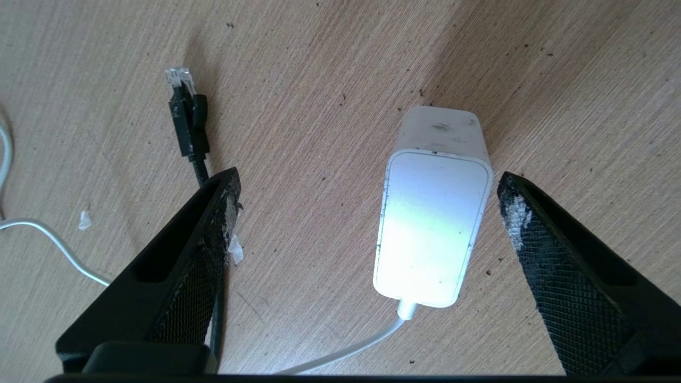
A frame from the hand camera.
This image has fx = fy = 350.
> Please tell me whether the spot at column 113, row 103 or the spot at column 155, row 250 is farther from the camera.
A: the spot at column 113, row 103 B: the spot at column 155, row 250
A: the spot at column 113, row 103
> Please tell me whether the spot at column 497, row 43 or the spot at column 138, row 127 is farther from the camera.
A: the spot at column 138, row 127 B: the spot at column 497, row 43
A: the spot at column 138, row 127
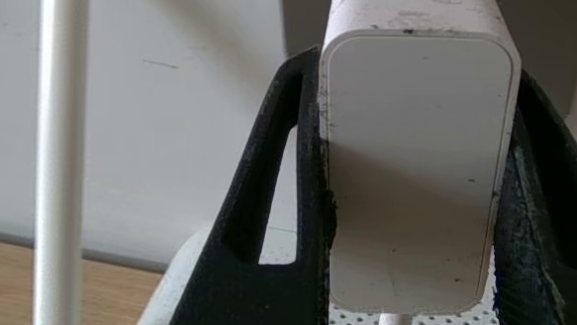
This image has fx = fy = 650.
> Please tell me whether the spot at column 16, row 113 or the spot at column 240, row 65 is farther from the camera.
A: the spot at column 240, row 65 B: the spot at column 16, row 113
B: the spot at column 16, row 113
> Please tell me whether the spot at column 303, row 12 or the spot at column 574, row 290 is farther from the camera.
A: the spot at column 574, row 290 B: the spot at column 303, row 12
B: the spot at column 303, row 12
